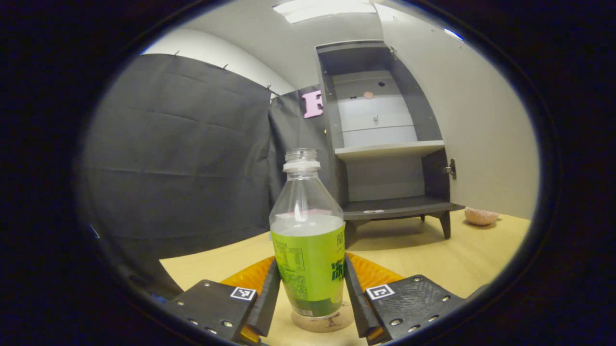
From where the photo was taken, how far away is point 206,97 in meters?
0.839

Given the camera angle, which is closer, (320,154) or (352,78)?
(352,78)

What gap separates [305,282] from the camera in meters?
0.097

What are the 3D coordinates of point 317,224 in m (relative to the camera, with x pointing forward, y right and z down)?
(0.104, 0.007, 0.040)

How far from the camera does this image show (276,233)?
10.7 cm

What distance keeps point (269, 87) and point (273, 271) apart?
1.961 m

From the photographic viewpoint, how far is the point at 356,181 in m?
0.709

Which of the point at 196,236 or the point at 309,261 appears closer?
the point at 309,261

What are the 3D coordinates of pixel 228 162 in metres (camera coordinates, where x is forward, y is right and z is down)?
(0.992, -0.564, -0.107)

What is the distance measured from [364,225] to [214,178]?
3.127 ft

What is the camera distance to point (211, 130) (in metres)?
0.893

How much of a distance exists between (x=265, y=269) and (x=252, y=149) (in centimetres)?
121.2

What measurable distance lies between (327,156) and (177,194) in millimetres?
1074

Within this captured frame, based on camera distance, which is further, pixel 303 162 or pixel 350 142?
pixel 350 142

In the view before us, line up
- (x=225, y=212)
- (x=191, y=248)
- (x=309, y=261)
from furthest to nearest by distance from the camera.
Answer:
(x=225, y=212) → (x=191, y=248) → (x=309, y=261)

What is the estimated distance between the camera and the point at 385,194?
656 mm

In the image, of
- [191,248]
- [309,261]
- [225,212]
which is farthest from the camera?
[225,212]

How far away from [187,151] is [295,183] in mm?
979

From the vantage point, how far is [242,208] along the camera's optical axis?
3.334 ft

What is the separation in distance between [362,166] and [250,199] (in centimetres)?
82.8

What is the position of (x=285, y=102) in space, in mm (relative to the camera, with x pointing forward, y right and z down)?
(1394, -223, -841)

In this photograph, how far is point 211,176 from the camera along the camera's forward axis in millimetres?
871

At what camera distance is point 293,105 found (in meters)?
1.352
